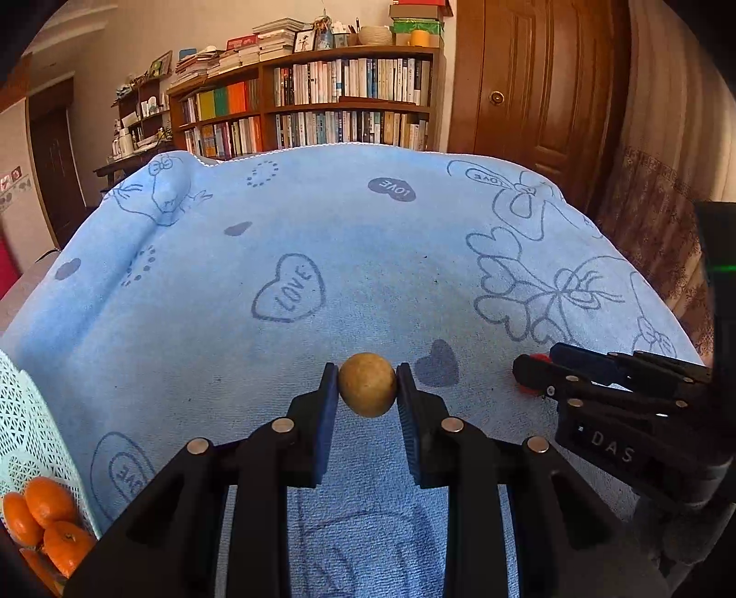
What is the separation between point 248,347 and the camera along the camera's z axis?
0.18m

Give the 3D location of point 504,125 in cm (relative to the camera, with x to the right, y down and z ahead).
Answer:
(63.7, -80.6, 99.6)

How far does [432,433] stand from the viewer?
0.239 feet

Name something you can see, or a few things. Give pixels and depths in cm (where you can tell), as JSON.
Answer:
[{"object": "blue towel", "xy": [322, 239], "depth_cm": 27.3}, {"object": "small round tan-brown fruit", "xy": [367, 384], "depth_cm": 10.5}, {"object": "wooden door", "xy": [538, 92], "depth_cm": 82.4}, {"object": "pale lattice basket", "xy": [28, 442]}]

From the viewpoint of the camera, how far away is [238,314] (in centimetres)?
19.8

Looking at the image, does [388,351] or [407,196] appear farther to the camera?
[407,196]

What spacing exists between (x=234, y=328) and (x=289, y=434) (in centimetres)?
14.1

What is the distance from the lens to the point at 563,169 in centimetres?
99.6

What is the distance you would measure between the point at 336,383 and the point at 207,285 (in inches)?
6.69

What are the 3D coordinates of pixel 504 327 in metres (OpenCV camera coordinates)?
(0.108, 0.020, 0.201)

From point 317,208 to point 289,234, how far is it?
62 mm

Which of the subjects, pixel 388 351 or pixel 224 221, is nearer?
pixel 388 351

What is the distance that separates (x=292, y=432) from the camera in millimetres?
72

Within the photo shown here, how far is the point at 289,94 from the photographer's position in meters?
1.06

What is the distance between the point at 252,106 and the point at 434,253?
4.940 feet

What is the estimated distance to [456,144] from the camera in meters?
1.14

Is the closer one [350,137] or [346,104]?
[346,104]

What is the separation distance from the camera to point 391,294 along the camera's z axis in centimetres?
22.3
